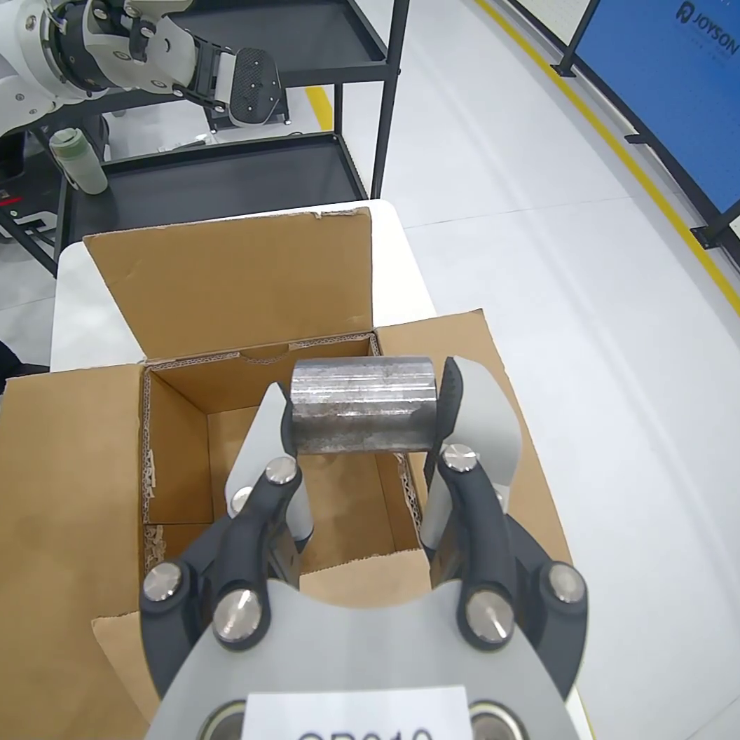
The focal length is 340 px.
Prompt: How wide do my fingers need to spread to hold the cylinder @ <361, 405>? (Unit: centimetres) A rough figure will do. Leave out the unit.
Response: 3

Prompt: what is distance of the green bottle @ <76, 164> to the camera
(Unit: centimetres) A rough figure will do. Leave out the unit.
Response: 76

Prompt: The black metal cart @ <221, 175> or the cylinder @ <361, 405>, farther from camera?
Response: black metal cart

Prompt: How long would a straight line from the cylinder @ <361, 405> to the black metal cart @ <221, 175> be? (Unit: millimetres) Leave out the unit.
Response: 1043

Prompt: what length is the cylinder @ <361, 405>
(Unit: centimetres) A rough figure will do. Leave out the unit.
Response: 5

